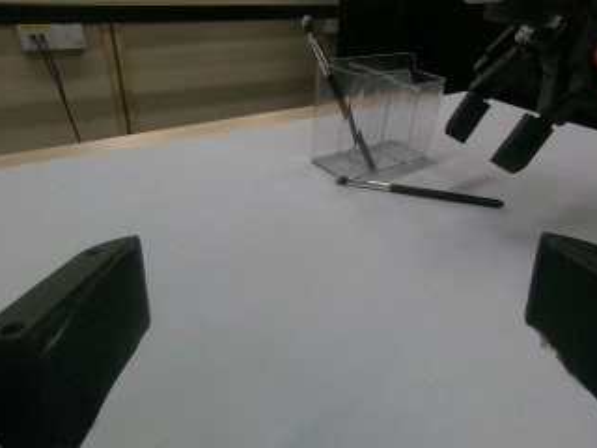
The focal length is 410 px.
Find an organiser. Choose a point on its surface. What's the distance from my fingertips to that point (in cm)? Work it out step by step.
Where the fingertips would meet: at (331, 251), depth ~ 11.4 cm
Organiser: at (390, 92), depth ~ 36.4 cm
Forward = object depth - fingertip depth = 36.4 - 11.4 = 25.0 cm
Right of the fingertips ~ 7.5 cm
Down from the fingertips ~ -12.6 cm
Distance = sqrt(forward**2 + right**2 + down**2) = sqrt(25.0**2 + 7.5**2 + (-12.6)**2) = 29.0 cm
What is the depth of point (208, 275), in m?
0.265
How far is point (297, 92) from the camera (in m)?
1.850
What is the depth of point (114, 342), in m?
0.077
